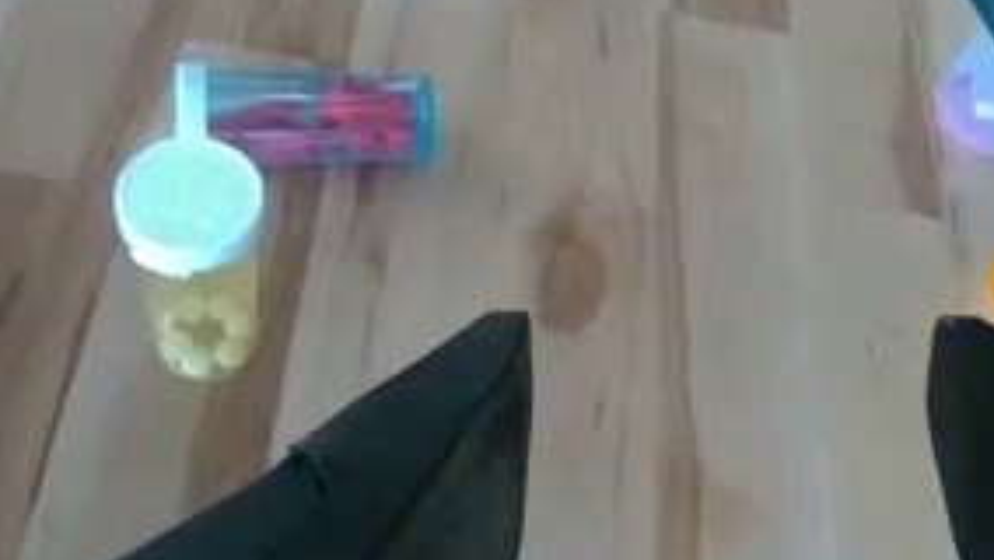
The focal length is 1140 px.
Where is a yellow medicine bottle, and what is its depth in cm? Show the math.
Location: (194, 187)
Opposite edges: (131, 259), (257, 259)
Span in pixels = 257 - 131 = 126 px
True span: about 2.3 cm
Distance from the camera = focal length * true span / span in pixels = 1140 * 2.3 / 126 = 20.8 cm
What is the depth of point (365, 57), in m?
0.321
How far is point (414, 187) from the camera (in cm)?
30.1
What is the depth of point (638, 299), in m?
0.300
